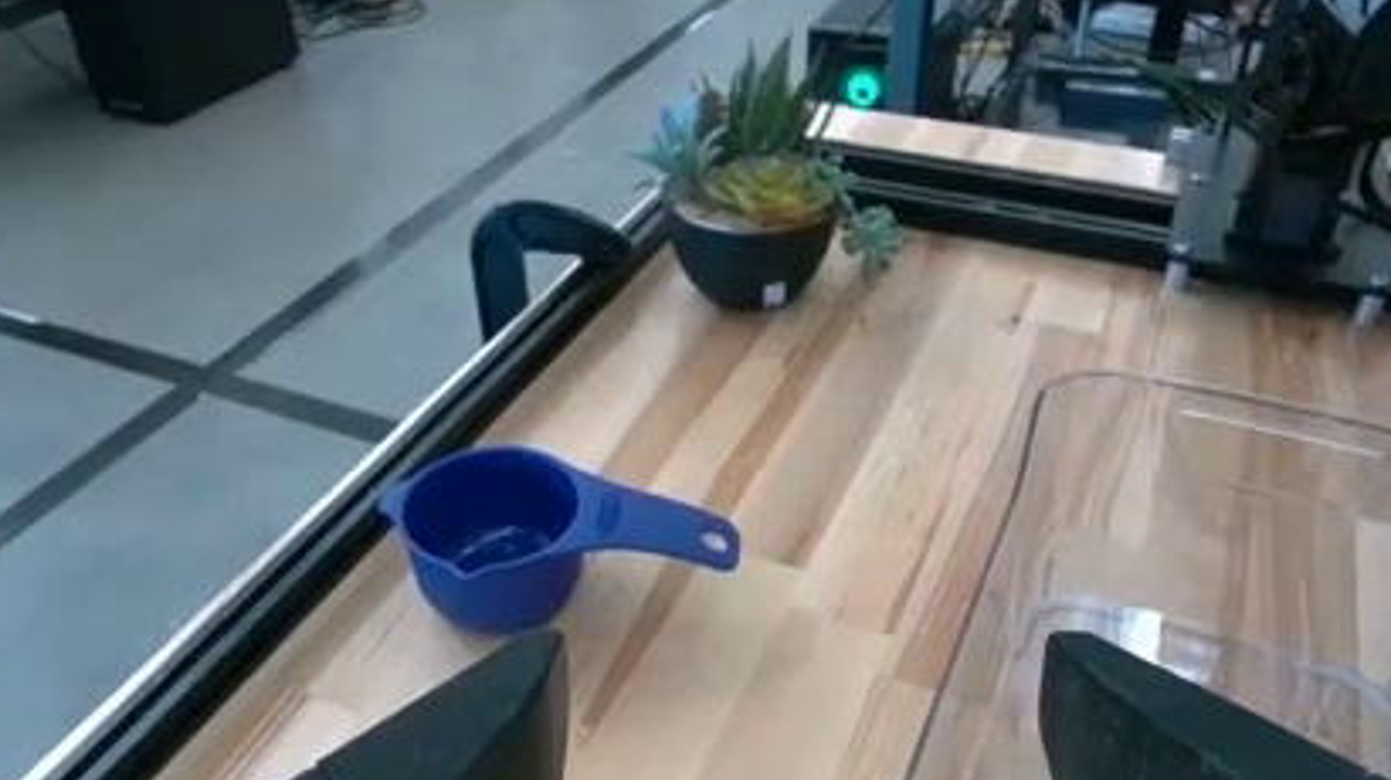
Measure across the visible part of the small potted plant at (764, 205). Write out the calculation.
True size ≈ 12.4 cm
Edges: (694, 91), (809, 276)
Size in pixels = √((809 − 694)² + (276 − 91)²) = 218 px
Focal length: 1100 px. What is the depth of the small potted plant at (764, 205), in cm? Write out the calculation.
Depth = focal length × true size / size in pixels = 1100 × 12.4 / 218 = 62.6 cm
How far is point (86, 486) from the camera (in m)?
1.96
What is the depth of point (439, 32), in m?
3.88
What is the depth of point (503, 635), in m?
0.45
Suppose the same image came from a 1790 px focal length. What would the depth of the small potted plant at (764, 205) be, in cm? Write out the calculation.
Depth = focal length × true size / size in pixels = 1790 × 12.4 / 218 = 101.8 cm
